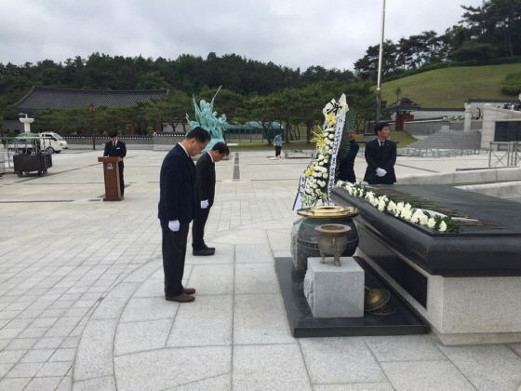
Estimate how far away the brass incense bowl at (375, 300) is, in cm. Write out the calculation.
Opposite edges: (364, 297), (390, 297)
Physical size ≈ 23.0 cm
Size in pixels = 390 - 364 = 26 px
Focal length ≈ 410 px
Distance = focal length * physical size / size in pixels = 410 * 23.0 / 26 = 362.7 cm
